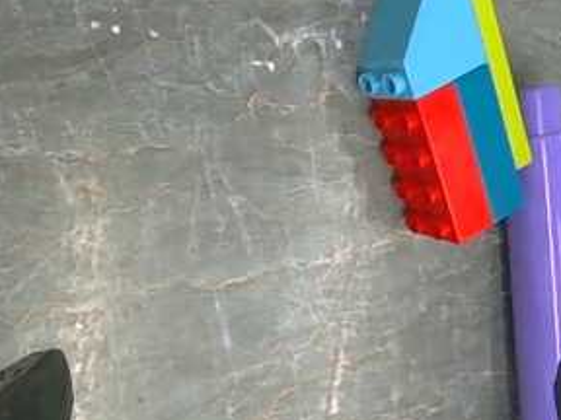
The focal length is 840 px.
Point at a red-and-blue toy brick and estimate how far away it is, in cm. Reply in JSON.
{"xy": [427, 148], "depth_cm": 32.9}
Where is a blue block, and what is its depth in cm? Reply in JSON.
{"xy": [421, 47], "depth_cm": 31.6}
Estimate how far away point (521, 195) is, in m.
0.357
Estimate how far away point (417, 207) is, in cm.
35.2
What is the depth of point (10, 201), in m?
0.280
